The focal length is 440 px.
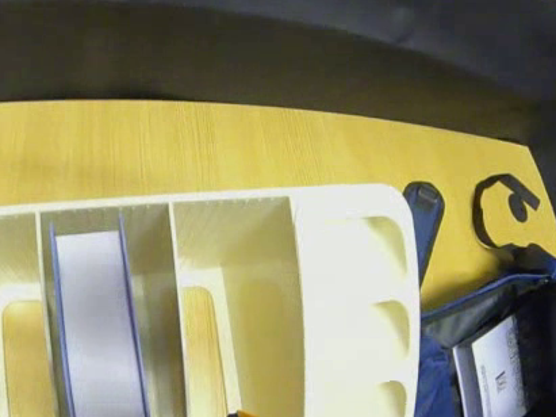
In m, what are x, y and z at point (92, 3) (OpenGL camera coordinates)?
(-0.142, 0.209, -0.310)

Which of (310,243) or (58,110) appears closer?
(310,243)

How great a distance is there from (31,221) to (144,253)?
0.092 m

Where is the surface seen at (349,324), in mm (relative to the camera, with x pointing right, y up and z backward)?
(52, -85, -279)

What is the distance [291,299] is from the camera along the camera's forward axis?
281 millimetres

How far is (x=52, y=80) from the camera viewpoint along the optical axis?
404 mm

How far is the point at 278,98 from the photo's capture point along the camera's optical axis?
1.725 feet

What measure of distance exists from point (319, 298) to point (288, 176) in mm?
262

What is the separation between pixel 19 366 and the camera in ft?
0.973

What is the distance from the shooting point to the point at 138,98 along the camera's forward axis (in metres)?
0.478

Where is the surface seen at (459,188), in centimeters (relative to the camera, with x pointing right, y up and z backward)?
(28.6, 3.9, -62.3)

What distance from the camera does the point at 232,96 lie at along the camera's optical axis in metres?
0.510

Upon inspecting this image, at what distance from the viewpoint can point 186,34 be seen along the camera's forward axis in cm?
38.1

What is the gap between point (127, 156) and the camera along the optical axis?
0.442 metres

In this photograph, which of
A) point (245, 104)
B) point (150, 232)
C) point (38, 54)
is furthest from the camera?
point (245, 104)

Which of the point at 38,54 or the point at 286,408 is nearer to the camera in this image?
the point at 286,408

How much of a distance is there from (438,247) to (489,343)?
0.158 meters

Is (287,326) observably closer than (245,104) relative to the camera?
Yes

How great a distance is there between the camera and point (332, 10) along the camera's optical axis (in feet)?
1.224

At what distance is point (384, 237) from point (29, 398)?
0.327 m

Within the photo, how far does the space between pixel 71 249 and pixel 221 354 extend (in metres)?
0.261

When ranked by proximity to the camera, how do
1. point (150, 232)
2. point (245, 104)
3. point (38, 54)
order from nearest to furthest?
point (150, 232)
point (38, 54)
point (245, 104)

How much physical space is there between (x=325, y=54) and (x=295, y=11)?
0.084 meters
